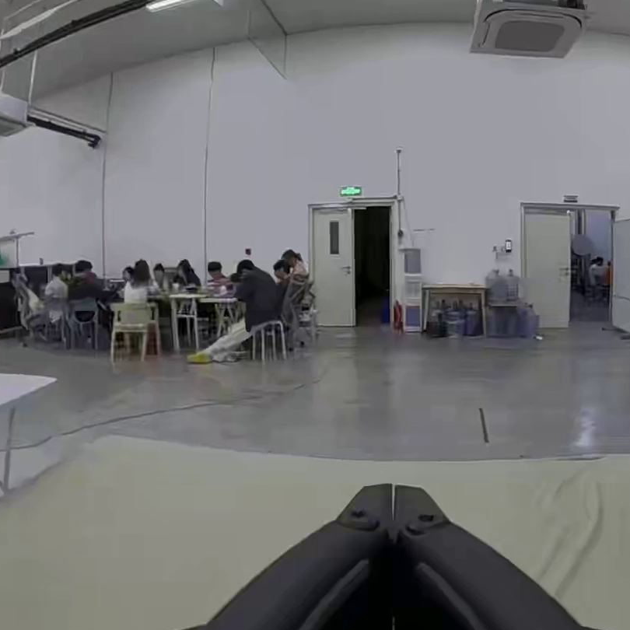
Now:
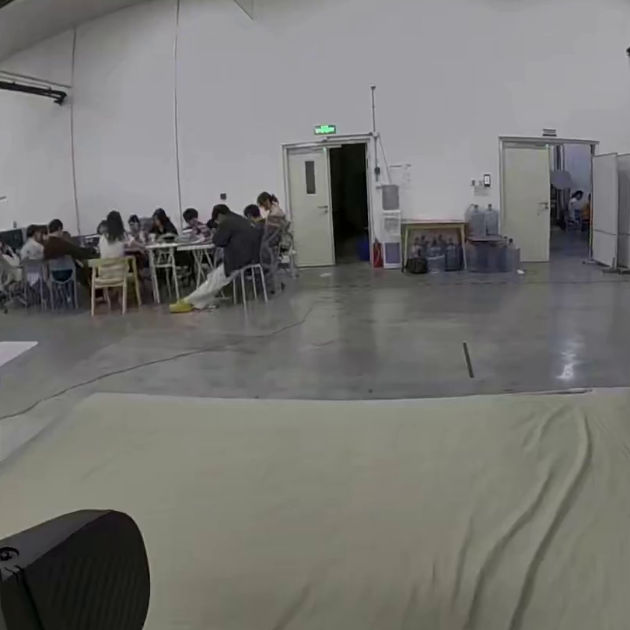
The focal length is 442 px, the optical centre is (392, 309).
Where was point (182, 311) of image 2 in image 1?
[200, 362]
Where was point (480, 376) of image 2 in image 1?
[494, 440]
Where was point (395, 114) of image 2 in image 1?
[421, 177]
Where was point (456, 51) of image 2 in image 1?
[481, 117]
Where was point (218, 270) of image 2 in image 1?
[239, 324]
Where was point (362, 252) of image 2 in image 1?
[382, 314]
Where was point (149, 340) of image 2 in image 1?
[166, 388]
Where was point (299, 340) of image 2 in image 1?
[315, 398]
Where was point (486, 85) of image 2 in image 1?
[509, 151]
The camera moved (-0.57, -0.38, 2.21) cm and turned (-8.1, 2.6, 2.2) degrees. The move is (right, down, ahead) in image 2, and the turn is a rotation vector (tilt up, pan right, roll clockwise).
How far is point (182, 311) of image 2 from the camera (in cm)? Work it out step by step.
Match in image 1: (200, 362)
Lens distortion: too large to triangulate
Depth by eye ≈ 484.4 cm
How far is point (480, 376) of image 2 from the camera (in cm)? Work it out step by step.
Match in image 1: (494, 440)
Lens distortion: small
Corrected for the turn = (494, 440) rotated by (8.1, -2.6, -2.2) degrees = (474, 370)
Shift in x = 474 − 480 = -6 px, too small to triangulate
Depth by eye ≈ 291.1 cm
